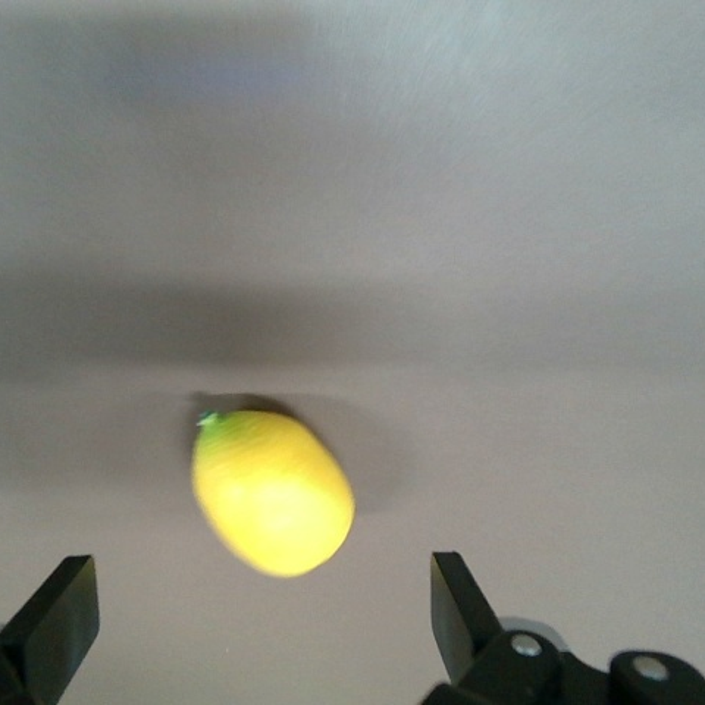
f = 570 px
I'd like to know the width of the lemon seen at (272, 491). 5.9 centimetres
